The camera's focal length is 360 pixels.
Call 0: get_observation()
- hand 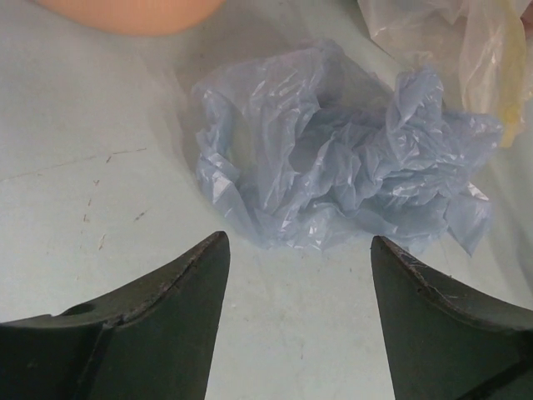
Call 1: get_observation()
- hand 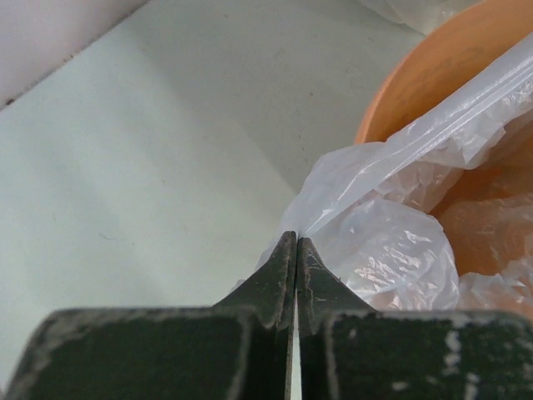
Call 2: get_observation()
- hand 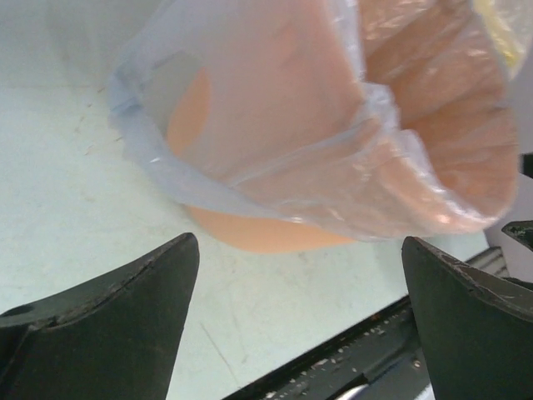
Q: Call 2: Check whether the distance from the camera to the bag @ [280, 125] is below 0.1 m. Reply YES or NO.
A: NO
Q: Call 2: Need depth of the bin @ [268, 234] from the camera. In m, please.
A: 0.377 m
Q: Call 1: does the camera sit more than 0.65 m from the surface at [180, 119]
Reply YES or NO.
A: NO
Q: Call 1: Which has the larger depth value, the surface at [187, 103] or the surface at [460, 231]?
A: The surface at [187, 103]
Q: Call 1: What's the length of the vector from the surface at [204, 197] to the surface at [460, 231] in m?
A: 0.295 m
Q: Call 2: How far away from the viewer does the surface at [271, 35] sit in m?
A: 0.178 m
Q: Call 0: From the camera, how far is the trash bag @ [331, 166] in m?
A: 0.292 m
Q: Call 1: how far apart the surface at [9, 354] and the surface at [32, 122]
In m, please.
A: 0.299 m
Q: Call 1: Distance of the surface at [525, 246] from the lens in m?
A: 0.244 m
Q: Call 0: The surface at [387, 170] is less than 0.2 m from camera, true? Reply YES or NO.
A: NO
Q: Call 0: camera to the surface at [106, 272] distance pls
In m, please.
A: 0.253 m
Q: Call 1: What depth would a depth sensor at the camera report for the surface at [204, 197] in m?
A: 0.456 m
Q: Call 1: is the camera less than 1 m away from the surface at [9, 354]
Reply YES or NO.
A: YES
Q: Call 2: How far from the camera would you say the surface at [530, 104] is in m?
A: 0.687 m
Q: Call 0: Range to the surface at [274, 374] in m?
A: 0.279 m
